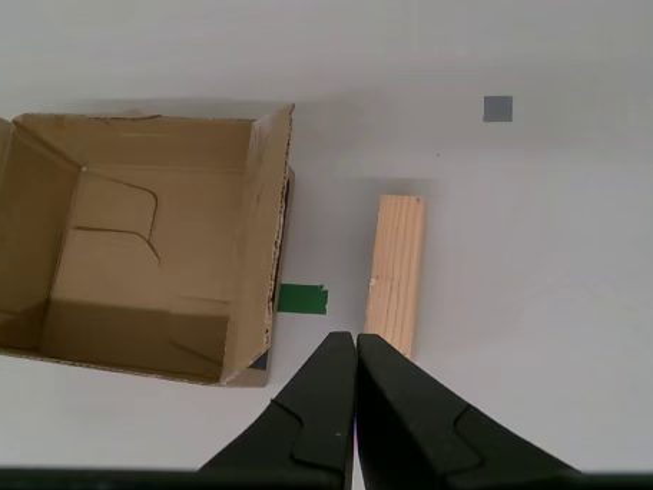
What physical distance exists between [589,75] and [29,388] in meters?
0.60

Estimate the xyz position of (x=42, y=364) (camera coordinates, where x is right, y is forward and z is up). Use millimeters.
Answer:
(-280, 534, -118)

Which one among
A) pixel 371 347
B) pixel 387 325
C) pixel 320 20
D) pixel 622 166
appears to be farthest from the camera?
pixel 320 20

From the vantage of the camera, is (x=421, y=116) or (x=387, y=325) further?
(x=421, y=116)

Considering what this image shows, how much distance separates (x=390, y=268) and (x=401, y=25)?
0.26 meters

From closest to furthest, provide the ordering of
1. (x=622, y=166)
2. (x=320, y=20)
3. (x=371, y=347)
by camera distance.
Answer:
1. (x=371, y=347)
2. (x=622, y=166)
3. (x=320, y=20)

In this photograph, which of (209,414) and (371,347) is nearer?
(371,347)

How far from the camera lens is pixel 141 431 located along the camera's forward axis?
0.50 meters

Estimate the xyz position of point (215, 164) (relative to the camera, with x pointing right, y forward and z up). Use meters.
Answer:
(-0.104, 0.520, 0.075)

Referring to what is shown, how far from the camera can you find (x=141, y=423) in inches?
19.63

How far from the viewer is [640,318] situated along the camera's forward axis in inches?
17.34

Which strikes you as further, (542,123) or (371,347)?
(542,123)

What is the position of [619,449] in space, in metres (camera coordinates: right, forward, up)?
(0.219, 0.419, -0.153)

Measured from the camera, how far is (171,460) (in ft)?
1.58

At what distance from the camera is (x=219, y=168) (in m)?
0.53

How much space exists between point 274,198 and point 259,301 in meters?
0.07

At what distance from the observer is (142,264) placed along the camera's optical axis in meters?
0.52

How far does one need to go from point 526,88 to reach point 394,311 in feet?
0.81

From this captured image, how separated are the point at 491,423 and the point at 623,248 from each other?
0.45 metres

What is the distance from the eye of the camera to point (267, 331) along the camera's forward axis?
1.053 feet

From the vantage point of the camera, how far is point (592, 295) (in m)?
0.45

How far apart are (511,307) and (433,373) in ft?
0.28

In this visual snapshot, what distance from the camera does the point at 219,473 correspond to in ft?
0.12
